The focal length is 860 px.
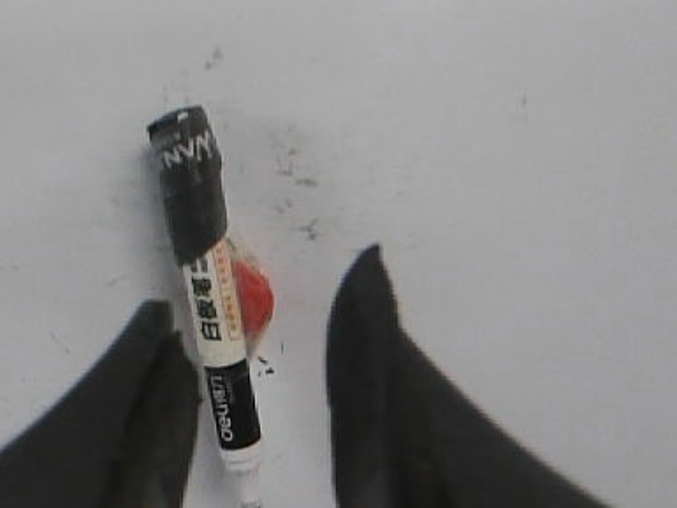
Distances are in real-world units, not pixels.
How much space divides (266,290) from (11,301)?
91 millimetres

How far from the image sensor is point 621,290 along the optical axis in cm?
30.2

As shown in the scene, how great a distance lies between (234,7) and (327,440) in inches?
6.09

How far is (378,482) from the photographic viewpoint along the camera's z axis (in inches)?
3.77

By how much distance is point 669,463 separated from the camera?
31.8 centimetres

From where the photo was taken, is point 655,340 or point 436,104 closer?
point 436,104

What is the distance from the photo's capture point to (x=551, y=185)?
292 millimetres

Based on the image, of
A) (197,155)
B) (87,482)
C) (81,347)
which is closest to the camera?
(87,482)

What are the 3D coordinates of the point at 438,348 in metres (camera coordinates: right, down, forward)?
(0.034, 0.032, 0.308)

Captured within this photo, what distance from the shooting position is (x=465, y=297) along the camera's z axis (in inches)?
11.93

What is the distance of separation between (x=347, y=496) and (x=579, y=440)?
22.4 cm

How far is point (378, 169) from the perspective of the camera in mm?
290

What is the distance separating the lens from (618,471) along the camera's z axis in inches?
12.57

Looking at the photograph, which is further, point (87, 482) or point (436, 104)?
point (436, 104)

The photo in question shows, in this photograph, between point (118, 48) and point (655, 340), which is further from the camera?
point (655, 340)

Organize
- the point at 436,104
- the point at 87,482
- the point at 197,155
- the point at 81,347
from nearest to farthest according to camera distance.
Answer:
the point at 87,482 → the point at 197,155 → the point at 436,104 → the point at 81,347

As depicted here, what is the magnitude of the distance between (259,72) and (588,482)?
7.17 inches

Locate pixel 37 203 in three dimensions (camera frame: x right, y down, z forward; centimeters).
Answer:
(-10.3, -1.7, 29.0)

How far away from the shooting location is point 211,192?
266 mm

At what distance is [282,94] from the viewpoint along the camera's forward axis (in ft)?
0.925

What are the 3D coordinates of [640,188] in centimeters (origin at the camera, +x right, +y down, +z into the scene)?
(9.8, -2.2, 29.3)

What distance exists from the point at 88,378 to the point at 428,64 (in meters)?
0.210

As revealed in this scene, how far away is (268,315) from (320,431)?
0.160ft
